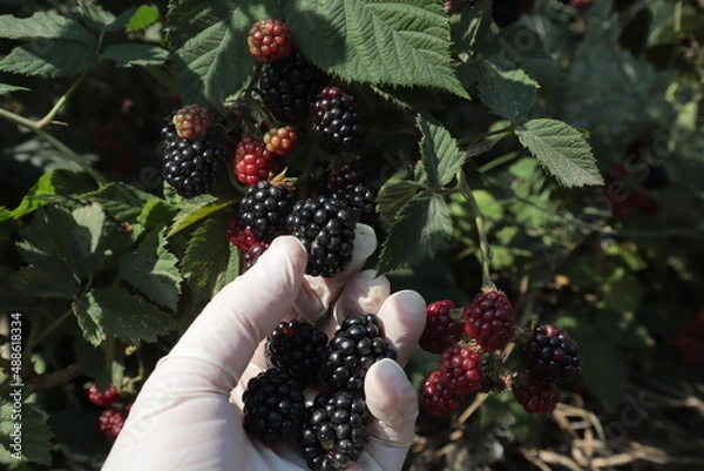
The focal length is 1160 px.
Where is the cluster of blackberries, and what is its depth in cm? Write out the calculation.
Position in the image: (484, 355)
Endpoints: (419, 344), (580, 369)
Size in pixels = sqrt((580 - 419)**2 + (369 - 344)**2) = 163 px
Real size ~ 5.9 cm
Distance = focal length * real size / size in pixels = 1160 * 5.9 / 163 = 42.0 cm
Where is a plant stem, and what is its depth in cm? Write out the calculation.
Position in the image: (479, 231)
Endpoints: (461, 170), (493, 289)
Size in pixels = sqrt((493 - 461)**2 + (289 - 170)**2) = 123 px
Real size ~ 4.6 cm
Distance = focal length * real size / size in pixels = 1160 * 4.6 / 123 = 43.4 cm
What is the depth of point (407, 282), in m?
0.530
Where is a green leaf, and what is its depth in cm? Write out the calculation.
Position in the image: (120, 317)
Endpoints: (73, 309), (173, 327)
Size in pixels = sqrt((173 - 73)**2 + (327 - 309)**2) = 102 px
Real size ~ 4.0 cm
Distance = focal length * real size / size in pixels = 1160 * 4.0 / 102 = 45.5 cm
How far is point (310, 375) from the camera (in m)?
0.427
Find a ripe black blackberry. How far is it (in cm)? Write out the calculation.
Position in the image: (324, 233)
Endpoints: (315, 199), (334, 273)
Size in pixels = sqrt((334 - 315)**2 + (273 - 199)**2) = 76 px
Real size ~ 2.8 cm
Distance = focal length * real size / size in pixels = 1160 * 2.8 / 76 = 42.7 cm
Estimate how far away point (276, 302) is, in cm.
43.1
